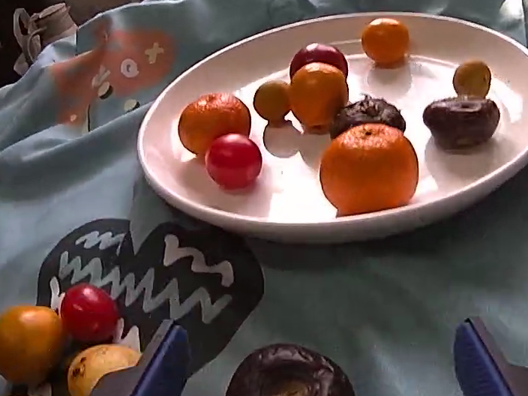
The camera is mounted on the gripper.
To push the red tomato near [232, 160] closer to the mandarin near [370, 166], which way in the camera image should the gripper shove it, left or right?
right
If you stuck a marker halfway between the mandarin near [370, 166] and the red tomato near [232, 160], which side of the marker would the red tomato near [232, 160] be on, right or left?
left
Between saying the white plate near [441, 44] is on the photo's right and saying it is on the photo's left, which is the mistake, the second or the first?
the second
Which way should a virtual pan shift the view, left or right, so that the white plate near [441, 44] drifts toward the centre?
right
